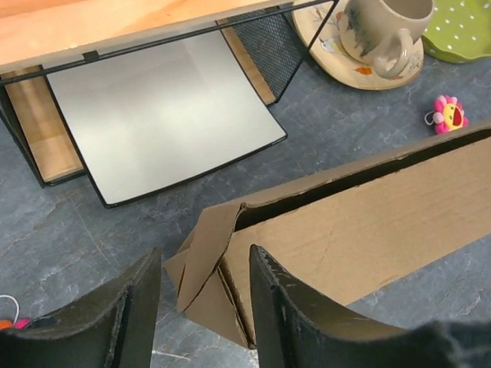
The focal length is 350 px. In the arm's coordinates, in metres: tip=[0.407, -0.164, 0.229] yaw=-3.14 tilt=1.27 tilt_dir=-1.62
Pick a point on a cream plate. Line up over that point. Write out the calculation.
Cream plate: at (352, 73)
Spot straight below the gripper: (171, 310)
Error right in the image ≈ 0.234 m
Error up in the image ≈ 0.317 m
Image right, in the arm's axes = (cos(yaw), sin(yaw)) = (cos(-3.14), sin(-3.14)) = (-1.000, -0.002)
Image up, in the arm's axes = (-sin(yaw), cos(yaw)) = (0.002, -1.000)
Move = error right × image right + error up × image up = 0.234 × (-1.000, -0.002) + 0.317 × (0.002, -1.000) = (-0.233, -0.317) m
New position = tip + move = (0.407, -0.164) + (-0.233, -0.317) = (0.174, -0.481) m
Distance to move = √((-0.233)² + (-0.317)²) = 0.393 m
Already lined up (within 0.02 m)? 0.393 ≥ 0.02, so no
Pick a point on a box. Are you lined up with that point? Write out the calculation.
Box: at (352, 227)
Spot straight below the gripper: (171, 310)
Error right in the image ≈ 0.090 m
Error up in the image ≈ 0.028 m
Image right, in the arm's axes = (cos(yaw), sin(yaw)) = (cos(-3.14), sin(-3.14)) = (-1.000, -0.002)
Image up, in the arm's axes = (-sin(yaw), cos(yaw)) = (0.002, -1.000)
Move = error right × image right + error up × image up = 0.090 × (-1.000, -0.002) + 0.028 × (0.002, -1.000) = (-0.090, -0.028) m
New position = tip + move = (0.407, -0.164) + (-0.090, -0.028) = (0.317, -0.192) m
Distance to move = √((-0.090)² + (-0.028)²) = 0.094 m
Lined up (within 0.02 m)? 0.094 ≥ 0.02, so no
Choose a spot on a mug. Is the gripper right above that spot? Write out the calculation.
Mug: at (381, 26)
Spot straight below the gripper: (171, 310)
Error right in the image ≈ 0.236 m
Error up in the image ≈ 0.327 m
Image right, in the arm's axes = (cos(yaw), sin(yaw)) = (cos(-3.14), sin(-3.14)) = (-1.000, -0.002)
Image up, in the arm's axes = (-sin(yaw), cos(yaw)) = (0.002, -1.000)
Move = error right × image right + error up × image up = 0.236 × (-1.000, -0.002) + 0.327 × (0.002, -1.000) = (-0.235, -0.327) m
New position = tip + move = (0.407, -0.164) + (-0.235, -0.327) = (0.172, -0.491) m
Distance to move = √((-0.235)² + (-0.327)²) = 0.403 m
Lined up (within 0.02 m)? 0.403 ≥ 0.02, so no
